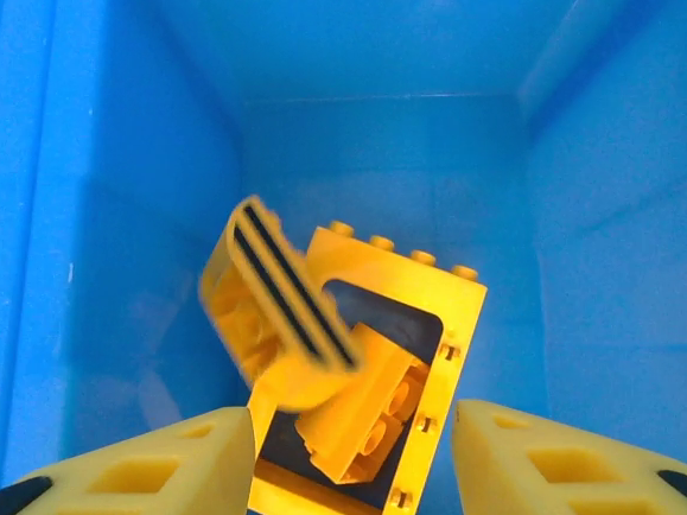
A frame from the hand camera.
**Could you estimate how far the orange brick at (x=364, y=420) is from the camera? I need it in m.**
0.150m

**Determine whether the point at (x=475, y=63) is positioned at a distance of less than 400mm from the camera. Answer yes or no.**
yes

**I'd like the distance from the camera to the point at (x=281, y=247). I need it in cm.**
13.4cm

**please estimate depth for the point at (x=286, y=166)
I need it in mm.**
203mm

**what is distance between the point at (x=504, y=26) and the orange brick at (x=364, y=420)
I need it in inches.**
5.6in

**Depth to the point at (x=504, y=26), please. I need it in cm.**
15.7cm

